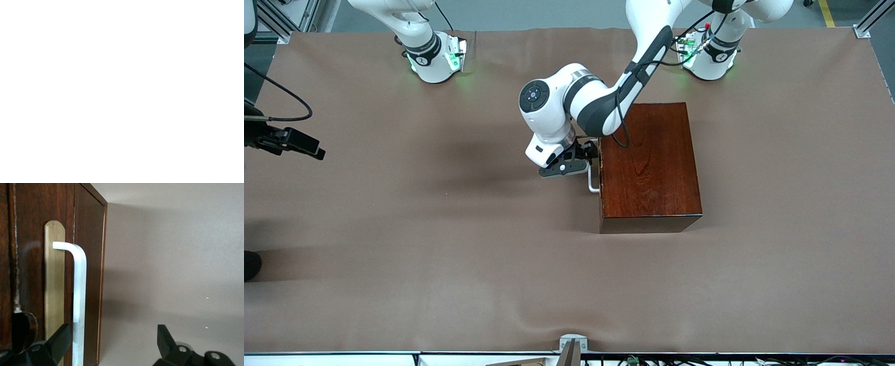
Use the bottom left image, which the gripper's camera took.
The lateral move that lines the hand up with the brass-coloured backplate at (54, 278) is 61 millimeters left.
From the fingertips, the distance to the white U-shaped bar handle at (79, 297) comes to 56 millimeters.
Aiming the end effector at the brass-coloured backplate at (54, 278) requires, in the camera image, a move up.
